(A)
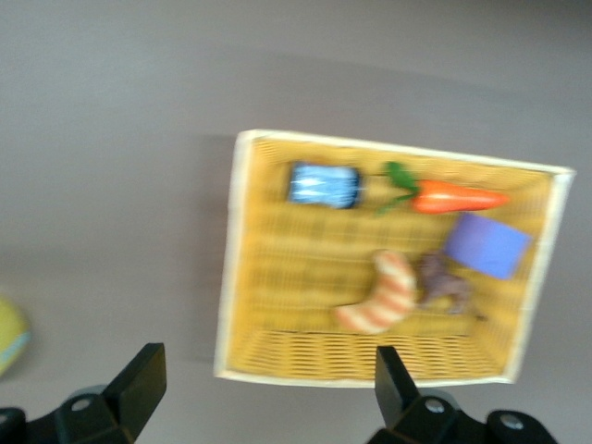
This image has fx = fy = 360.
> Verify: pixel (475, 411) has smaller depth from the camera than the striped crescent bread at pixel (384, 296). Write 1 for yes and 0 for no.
0
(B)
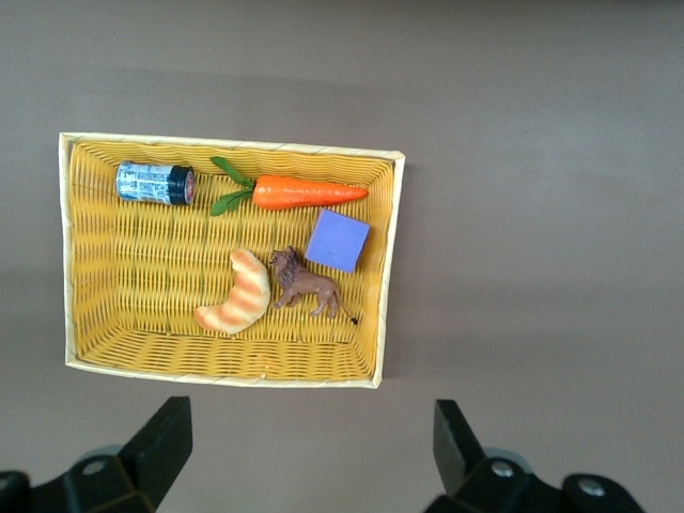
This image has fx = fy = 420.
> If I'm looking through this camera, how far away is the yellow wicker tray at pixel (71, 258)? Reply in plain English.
Looking through the camera, the yellow wicker tray at pixel (71, 258) is about 48.5 cm away.
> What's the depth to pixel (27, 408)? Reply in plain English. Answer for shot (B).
The camera is separated from pixel (27, 408) by 57.1 cm.
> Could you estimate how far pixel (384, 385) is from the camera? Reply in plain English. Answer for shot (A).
The distance between the lens and pixel (384, 385) is 13.2 cm.
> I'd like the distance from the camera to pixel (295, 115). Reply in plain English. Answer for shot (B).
Measured from the camera, pixel (295, 115) is 53.0 cm away.
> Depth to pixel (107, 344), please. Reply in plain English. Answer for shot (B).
Pixel (107, 344) sits 53.4 cm from the camera.
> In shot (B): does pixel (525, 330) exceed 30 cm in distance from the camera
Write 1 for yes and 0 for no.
1
